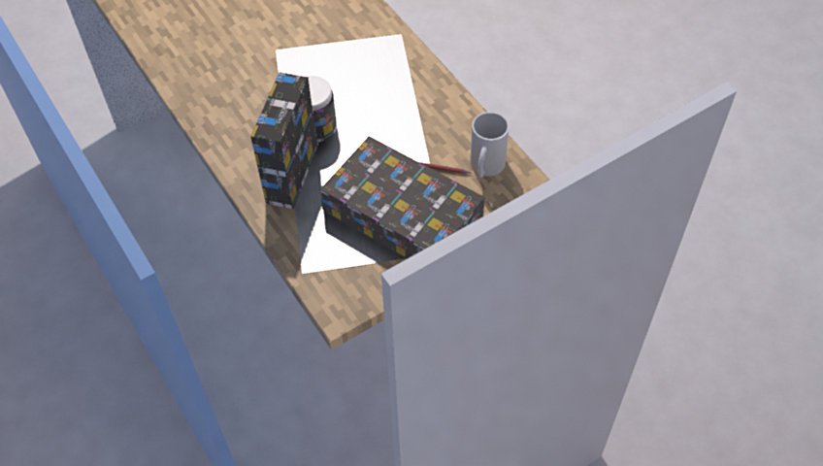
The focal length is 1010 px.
**Say which is more distant from the camera: the box at (285,140) or point (131,165).
a. the box at (285,140) b. point (131,165)**
b

**Now determine: the mug at (489,150) or point (583,150), which is farther from the camera?
a. the mug at (489,150) b. point (583,150)**
b

**What distance separates point (635,187) from the camera?
a. 1.38 metres b. 2.27 metres**
a

**Figure out whether point (296,129) or point (799,346) is nearer the camera.
a. point (296,129) b. point (799,346)**
a

